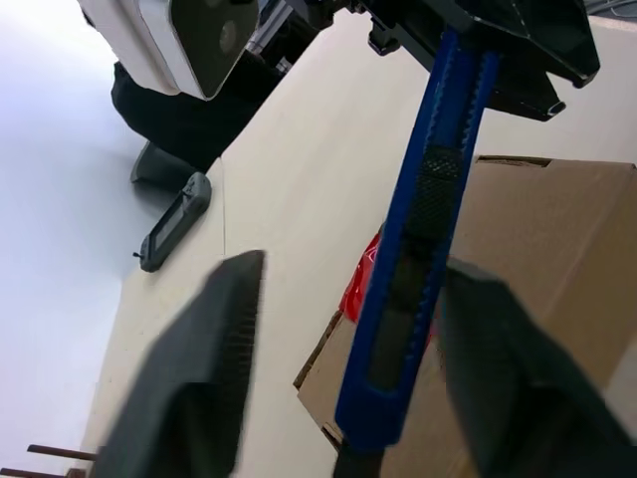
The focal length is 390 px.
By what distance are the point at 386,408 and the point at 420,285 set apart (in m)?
0.025

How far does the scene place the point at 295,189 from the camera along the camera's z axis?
456 mm

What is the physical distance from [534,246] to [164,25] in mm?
139

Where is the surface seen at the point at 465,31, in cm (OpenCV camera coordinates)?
(3.5, -4.9, 9.2)

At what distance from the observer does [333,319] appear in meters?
0.236

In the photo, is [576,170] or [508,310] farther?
[576,170]

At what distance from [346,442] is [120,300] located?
81.8 centimetres

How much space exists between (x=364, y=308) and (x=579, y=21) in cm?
8.4

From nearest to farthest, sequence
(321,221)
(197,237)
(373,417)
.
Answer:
1. (373,417)
2. (321,221)
3. (197,237)

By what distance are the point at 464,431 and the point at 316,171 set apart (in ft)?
1.232

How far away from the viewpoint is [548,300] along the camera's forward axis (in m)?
0.131

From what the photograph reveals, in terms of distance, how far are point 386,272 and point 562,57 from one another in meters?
0.065

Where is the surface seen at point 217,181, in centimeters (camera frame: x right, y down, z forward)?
(-18.5, -10.9, 73.0)

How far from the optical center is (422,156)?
0.084 m

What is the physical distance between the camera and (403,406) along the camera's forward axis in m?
0.078

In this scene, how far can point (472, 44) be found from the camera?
0.090 m

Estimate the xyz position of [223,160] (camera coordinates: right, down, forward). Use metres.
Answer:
(-0.180, -0.153, 0.759)

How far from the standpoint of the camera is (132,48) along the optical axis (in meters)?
0.105

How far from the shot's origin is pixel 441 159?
84 mm

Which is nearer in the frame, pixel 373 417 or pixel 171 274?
pixel 373 417

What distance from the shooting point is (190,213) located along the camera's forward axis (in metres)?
0.642

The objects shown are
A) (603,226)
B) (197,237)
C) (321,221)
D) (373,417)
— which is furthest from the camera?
(197,237)

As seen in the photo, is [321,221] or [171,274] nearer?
[321,221]
